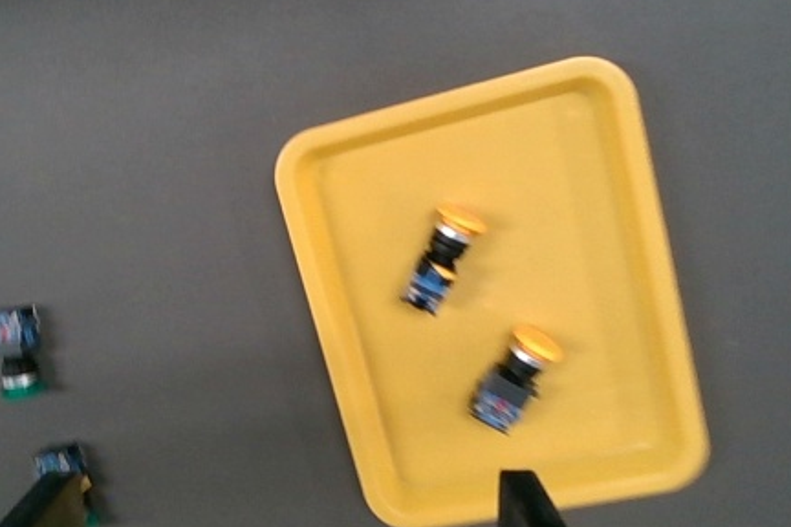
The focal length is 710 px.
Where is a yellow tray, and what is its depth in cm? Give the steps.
Pixel: (541, 150)
Edge pixels: (320, 343), (670, 262)
Apparent span = sqrt((670 - 320)**2 + (343 - 262)**2) = 359 px
Real span ~ 26.8 cm
Distance from the camera = focal length * real span / apparent span = 710 * 26.8 / 359 = 53.0 cm
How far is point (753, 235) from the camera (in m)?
0.520
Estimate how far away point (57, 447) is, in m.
0.650
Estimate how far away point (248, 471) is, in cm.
62.7
